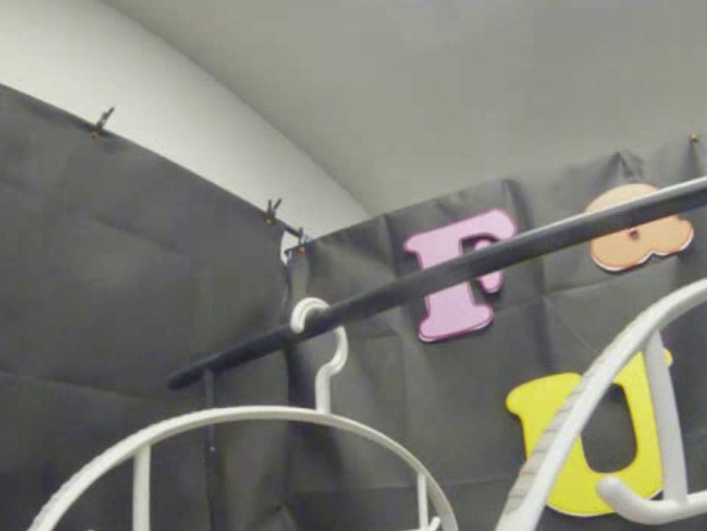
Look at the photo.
From where this photo was taken, how far away is the spot at (25, 336)?
A) 697 mm B) 1336 mm
A
From this vantage point, how far off is the spot at (143, 264)?
A) 2135 mm B) 4451 mm C) 9279 mm D) 1024 mm
D
What depth would a depth sensor at the camera report for the spot at (244, 349)?
A) 132 mm B) 409 mm C) 75 mm D) 232 mm
B
Work out which of the spot at (114, 418) and the spot at (270, 123) is closer to the camera.
A) the spot at (270, 123) B) the spot at (114, 418)
B
